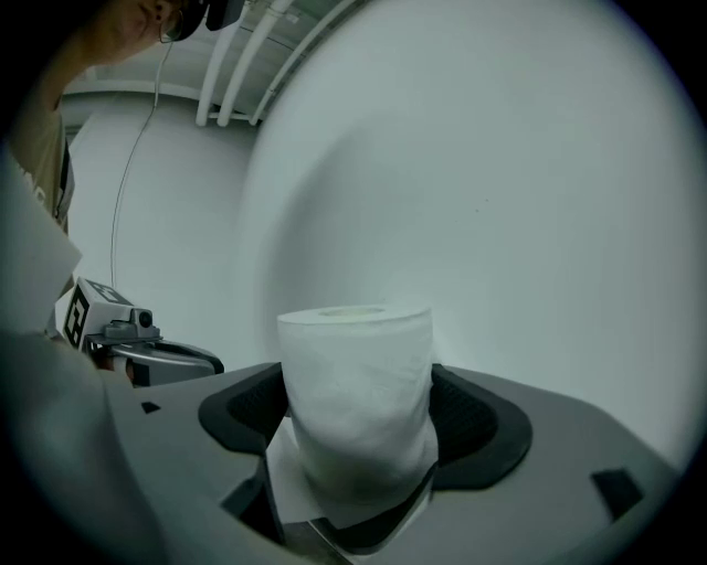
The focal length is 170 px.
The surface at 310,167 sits 27.7 centimeters from the camera.
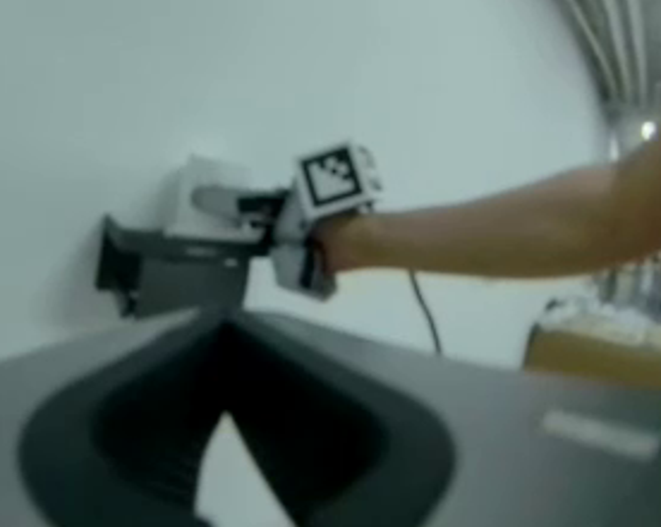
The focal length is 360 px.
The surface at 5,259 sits 30.0 centimeters from the camera.
